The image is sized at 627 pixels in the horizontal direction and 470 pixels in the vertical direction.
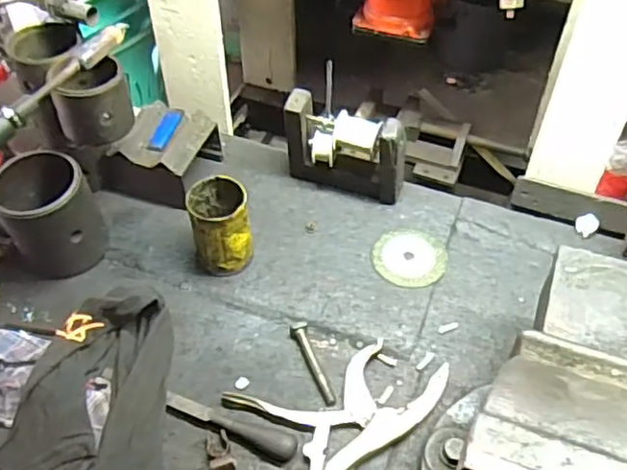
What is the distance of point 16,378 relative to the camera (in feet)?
2.497

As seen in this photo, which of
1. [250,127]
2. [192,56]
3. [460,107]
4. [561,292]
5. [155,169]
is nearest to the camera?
[561,292]

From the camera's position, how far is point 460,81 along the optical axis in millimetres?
2521

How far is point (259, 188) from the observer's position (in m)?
0.959

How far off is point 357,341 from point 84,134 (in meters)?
0.424

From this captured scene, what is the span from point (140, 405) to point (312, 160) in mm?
402

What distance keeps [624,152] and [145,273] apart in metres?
1.279

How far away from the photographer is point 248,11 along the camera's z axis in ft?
4.442

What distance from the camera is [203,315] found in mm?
819

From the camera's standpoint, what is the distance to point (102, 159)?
36.26 inches

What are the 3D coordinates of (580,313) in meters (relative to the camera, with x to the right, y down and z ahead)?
(0.265, 0.078, 0.642)

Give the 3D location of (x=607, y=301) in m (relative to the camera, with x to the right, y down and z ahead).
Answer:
(0.296, 0.067, 0.649)

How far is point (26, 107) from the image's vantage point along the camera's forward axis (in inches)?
28.43

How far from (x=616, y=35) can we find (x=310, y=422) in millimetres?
616

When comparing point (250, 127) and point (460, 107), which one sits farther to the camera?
point (460, 107)

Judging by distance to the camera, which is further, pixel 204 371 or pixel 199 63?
pixel 199 63

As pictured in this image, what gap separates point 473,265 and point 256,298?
29.6 centimetres

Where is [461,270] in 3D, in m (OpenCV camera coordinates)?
(0.199, 0.048, 0.871)

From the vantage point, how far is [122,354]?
77.8 cm

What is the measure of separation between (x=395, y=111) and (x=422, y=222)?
0.418 meters

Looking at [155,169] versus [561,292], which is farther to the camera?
[155,169]

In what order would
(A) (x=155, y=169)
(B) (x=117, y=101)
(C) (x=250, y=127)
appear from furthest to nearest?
(C) (x=250, y=127), (A) (x=155, y=169), (B) (x=117, y=101)

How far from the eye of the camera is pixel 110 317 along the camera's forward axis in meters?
0.797
